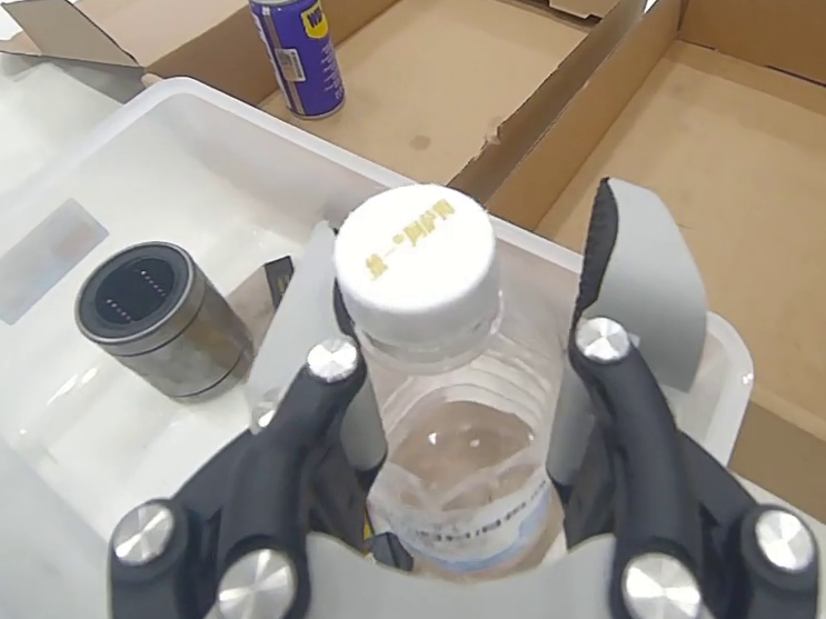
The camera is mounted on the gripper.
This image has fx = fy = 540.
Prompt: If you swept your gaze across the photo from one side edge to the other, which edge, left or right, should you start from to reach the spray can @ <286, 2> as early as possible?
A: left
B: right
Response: A

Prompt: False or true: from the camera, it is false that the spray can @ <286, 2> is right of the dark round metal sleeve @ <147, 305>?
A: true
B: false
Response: B

